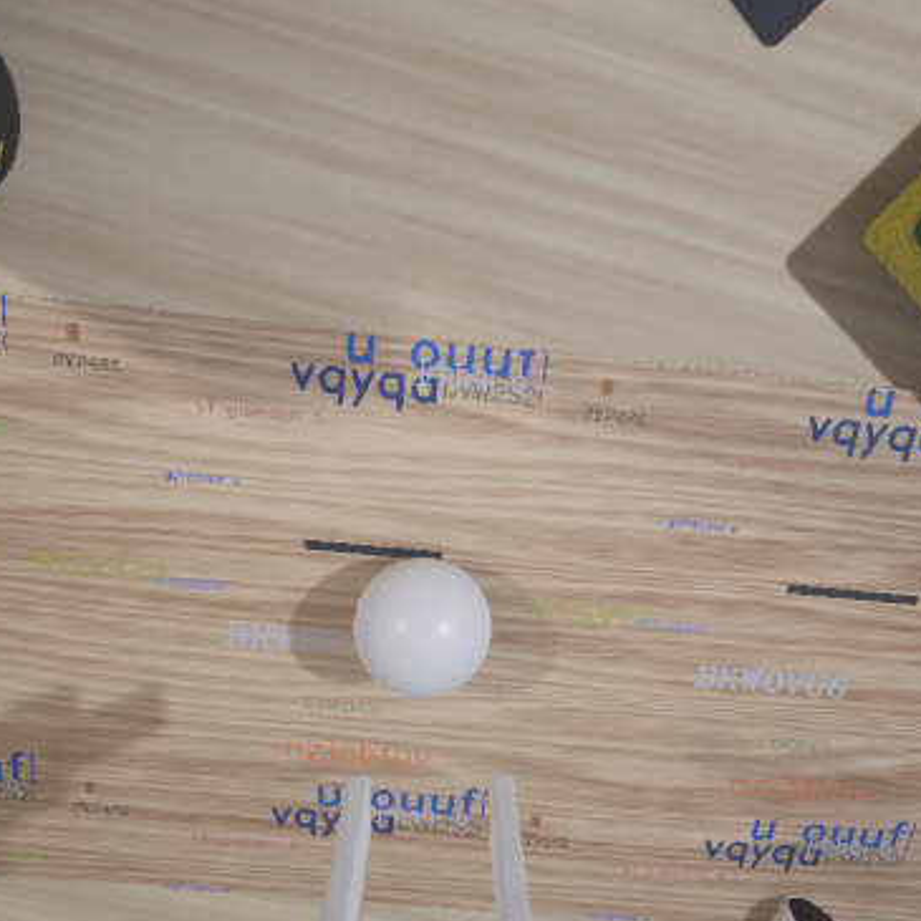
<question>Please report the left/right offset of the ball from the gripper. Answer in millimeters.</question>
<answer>Left: 4 mm</answer>
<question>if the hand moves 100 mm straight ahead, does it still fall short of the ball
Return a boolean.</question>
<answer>False</answer>
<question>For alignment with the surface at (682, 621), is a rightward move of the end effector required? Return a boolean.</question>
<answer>True</answer>
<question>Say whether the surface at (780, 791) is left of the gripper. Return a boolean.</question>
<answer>False</answer>
